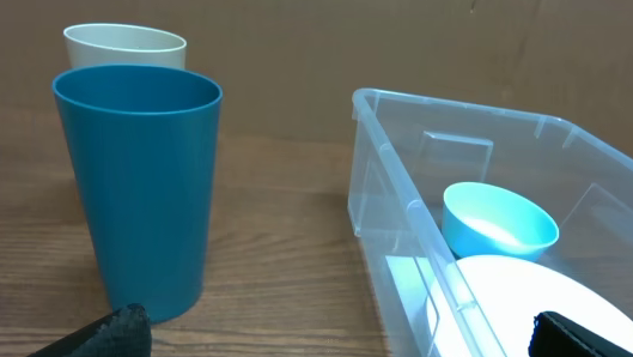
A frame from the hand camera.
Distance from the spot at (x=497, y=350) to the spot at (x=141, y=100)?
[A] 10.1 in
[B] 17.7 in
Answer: [A] 10.1 in
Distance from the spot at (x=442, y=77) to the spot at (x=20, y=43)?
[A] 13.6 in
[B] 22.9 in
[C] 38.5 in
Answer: [B] 22.9 in
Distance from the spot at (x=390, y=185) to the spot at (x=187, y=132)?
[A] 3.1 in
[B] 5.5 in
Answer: [B] 5.5 in
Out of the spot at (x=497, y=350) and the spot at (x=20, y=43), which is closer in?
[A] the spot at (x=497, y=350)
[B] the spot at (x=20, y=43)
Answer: [A] the spot at (x=497, y=350)
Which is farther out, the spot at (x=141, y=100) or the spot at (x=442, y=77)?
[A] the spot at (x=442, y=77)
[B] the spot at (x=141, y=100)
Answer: [A] the spot at (x=442, y=77)
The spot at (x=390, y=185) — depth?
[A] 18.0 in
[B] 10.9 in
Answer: [B] 10.9 in
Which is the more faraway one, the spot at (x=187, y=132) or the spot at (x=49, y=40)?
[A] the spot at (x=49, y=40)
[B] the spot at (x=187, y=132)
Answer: [A] the spot at (x=49, y=40)
